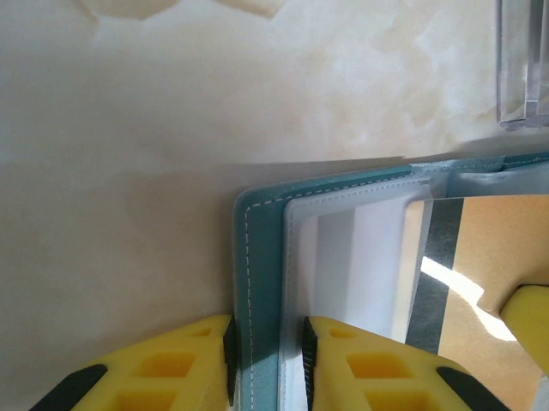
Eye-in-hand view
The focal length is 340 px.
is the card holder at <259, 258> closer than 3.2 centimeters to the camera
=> nope
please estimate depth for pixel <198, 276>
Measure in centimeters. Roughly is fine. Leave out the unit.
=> 8
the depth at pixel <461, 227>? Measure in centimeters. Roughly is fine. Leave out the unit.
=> 11
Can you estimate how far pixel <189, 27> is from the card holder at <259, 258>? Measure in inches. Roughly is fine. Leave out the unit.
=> 2
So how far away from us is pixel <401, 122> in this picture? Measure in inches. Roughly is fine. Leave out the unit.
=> 4
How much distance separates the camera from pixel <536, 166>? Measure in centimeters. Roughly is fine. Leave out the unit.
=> 12
